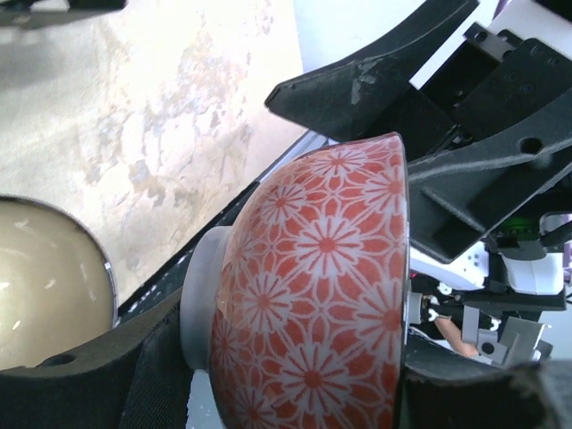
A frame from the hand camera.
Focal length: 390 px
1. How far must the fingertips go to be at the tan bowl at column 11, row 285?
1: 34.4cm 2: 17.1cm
2
